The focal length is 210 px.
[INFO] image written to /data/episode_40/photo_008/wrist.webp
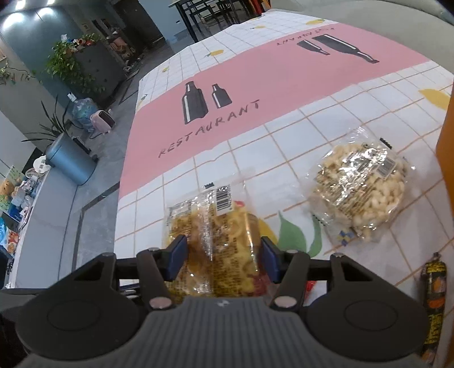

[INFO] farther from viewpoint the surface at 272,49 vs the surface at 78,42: the surface at 78,42
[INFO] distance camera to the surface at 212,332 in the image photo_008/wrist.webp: 44 mm
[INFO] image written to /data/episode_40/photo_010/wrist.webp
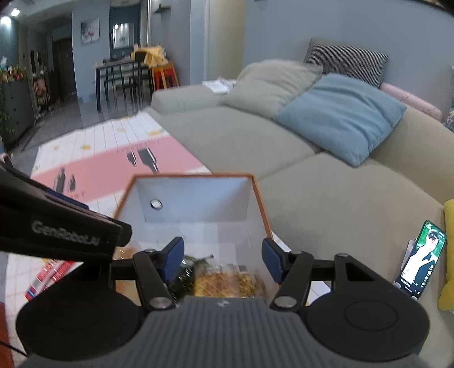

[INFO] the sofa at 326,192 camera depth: 506 mm
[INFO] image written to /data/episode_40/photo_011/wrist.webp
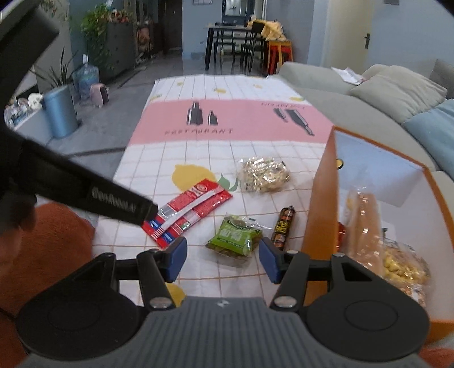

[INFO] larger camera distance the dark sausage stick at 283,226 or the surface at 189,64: the surface at 189,64
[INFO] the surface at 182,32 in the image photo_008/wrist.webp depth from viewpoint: 3335 mm
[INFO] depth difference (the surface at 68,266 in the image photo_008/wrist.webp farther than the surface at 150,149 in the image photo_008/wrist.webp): 619 mm
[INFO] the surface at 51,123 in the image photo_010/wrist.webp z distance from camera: 2532 mm
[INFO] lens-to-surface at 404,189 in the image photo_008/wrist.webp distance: 117 mm
